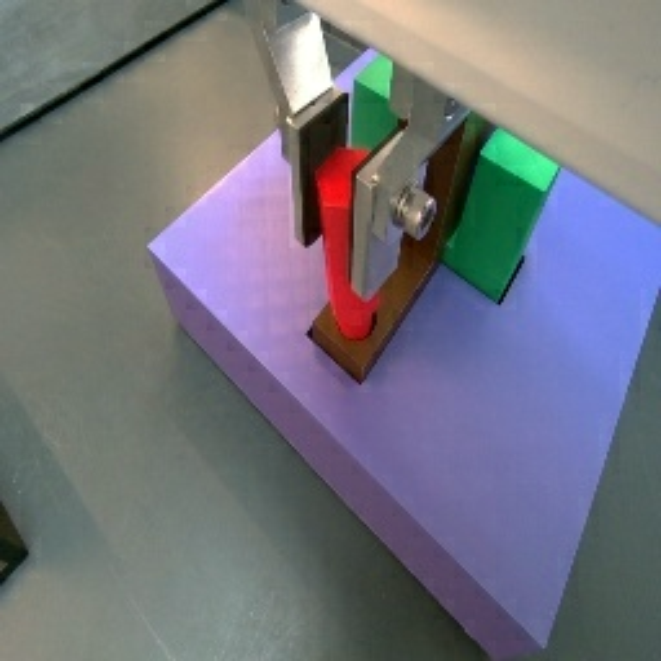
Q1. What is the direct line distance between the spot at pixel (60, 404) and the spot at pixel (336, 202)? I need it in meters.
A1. 0.203 m

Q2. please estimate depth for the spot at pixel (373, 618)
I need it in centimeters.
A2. 19.1 cm

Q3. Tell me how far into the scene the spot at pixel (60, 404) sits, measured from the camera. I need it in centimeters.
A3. 23.9 cm

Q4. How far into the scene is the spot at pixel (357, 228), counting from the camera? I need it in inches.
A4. 5.1 in

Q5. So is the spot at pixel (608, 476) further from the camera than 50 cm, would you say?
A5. No

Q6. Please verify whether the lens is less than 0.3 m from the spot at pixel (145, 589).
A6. Yes

